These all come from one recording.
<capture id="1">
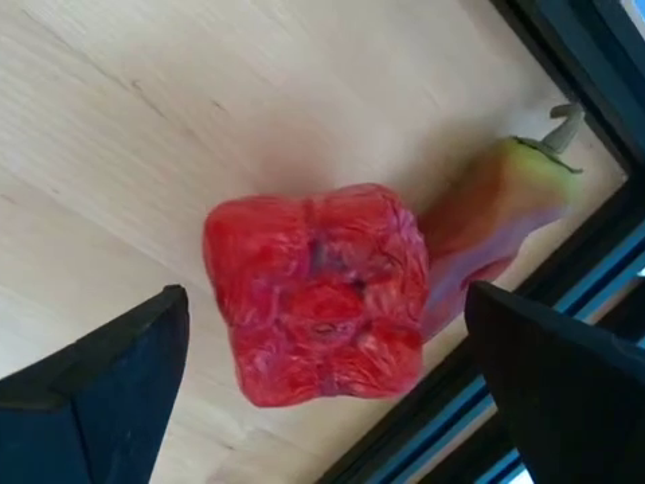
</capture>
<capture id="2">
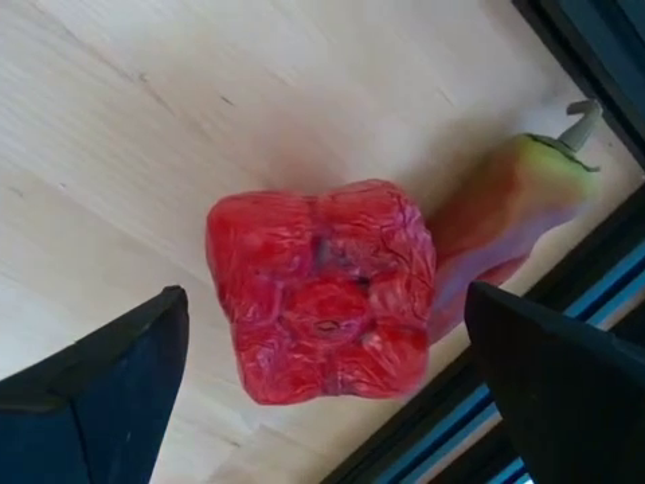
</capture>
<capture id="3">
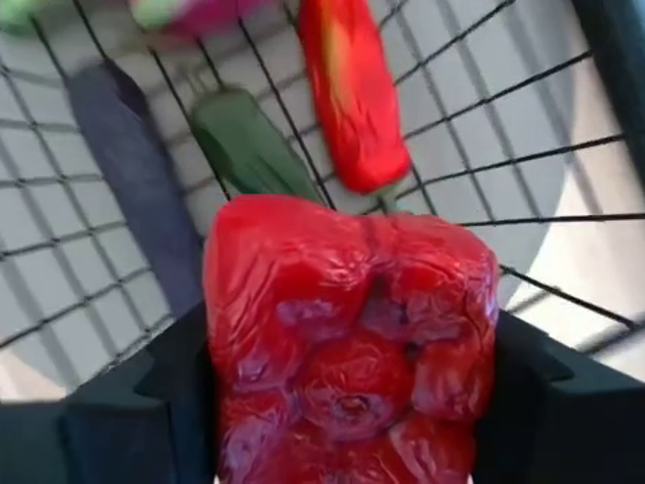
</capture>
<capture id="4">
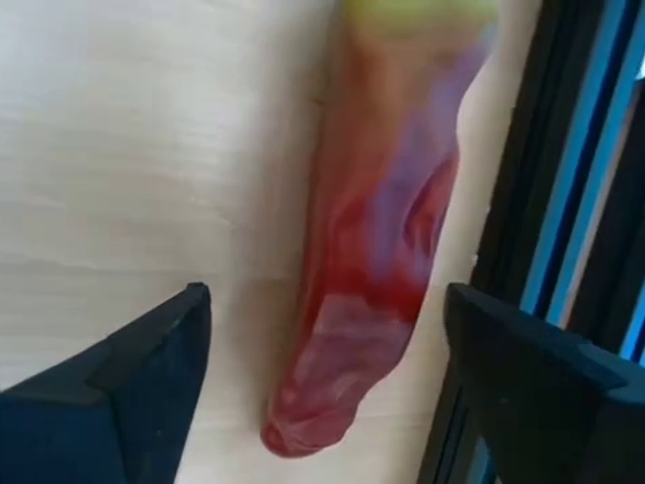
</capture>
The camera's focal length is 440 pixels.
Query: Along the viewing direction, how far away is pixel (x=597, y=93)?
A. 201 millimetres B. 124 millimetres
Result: B
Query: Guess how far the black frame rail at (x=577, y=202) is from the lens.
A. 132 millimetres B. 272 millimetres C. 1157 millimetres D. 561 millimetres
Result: A
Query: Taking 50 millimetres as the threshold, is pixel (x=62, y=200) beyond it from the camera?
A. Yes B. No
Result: A
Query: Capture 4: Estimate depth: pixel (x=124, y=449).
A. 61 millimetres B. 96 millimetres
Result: A
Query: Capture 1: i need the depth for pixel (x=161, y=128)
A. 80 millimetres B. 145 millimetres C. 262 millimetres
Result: B
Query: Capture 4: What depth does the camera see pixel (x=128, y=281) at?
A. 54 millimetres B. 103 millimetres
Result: B
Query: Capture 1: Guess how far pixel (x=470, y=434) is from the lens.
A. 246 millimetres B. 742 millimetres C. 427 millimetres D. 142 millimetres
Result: A
